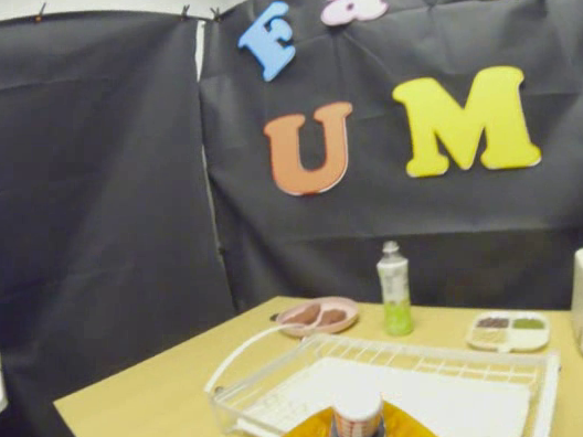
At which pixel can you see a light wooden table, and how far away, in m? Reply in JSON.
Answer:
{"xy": [139, 425], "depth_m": 0.411}

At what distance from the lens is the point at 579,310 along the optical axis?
460 millimetres

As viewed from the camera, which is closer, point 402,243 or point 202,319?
point 402,243

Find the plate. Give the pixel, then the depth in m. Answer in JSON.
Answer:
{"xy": [318, 313], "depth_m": 0.844}

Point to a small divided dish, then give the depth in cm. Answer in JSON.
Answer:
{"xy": [508, 330], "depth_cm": 55.8}

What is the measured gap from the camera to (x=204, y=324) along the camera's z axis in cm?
116.4

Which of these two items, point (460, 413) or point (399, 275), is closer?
point (460, 413)

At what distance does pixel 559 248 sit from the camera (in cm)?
66.6

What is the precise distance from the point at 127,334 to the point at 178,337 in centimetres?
18.5

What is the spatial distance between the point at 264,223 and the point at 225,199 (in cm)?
18.8

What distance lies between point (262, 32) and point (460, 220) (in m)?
1.047

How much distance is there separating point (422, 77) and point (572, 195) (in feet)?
1.743

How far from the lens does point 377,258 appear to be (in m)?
0.981

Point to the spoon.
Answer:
(357,412)

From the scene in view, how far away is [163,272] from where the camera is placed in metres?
1.089

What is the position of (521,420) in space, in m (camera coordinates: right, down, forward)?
(0.262, 0.268, 0.284)

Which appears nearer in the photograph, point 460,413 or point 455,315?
point 460,413

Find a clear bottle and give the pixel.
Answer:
[394, 289]

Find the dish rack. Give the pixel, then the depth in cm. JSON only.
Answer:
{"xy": [392, 382], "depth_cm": 45.6}

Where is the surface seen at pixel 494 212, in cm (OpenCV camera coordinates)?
(49.0, -3.1, 77.3)

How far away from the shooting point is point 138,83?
1.067m

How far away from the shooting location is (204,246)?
1.209 m

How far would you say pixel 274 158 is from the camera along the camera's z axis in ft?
3.852
